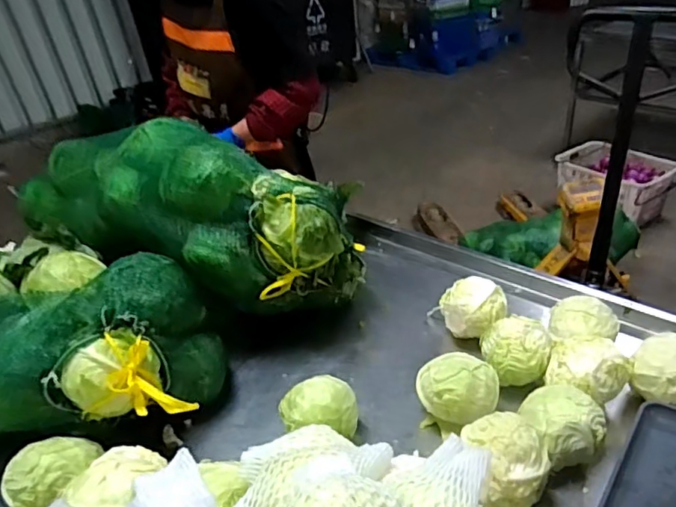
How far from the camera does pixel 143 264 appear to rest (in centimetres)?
87.0

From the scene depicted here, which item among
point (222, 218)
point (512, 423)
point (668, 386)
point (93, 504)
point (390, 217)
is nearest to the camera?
point (93, 504)

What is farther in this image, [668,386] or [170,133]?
[170,133]

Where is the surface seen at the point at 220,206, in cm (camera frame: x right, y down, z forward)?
(-17.7, -6.4, 94.8)

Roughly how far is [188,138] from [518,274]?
67.7cm

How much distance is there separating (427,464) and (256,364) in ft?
1.674

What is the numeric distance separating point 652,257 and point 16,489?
2405 millimetres

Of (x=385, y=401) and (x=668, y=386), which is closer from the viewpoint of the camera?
(x=668, y=386)

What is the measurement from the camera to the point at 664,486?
0.536 meters

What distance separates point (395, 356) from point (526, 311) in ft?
0.971

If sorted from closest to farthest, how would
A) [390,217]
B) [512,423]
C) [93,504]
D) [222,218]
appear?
[93,504] → [512,423] → [222,218] → [390,217]

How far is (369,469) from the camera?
602 mm

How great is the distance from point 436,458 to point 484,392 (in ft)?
0.777

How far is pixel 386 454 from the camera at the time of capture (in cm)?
63.4

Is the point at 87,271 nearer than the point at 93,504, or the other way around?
the point at 93,504

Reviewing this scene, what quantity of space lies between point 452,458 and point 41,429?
568 millimetres

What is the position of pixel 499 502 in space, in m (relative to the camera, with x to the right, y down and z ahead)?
(0.200, 0.310, 0.624)

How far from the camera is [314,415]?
0.765 metres

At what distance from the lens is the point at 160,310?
83.8cm

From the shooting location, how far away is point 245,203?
945 mm

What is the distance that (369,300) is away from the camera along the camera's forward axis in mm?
1132

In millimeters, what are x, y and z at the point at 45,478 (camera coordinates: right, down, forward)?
(-361, 290, 724)

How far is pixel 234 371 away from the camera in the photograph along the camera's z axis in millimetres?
989
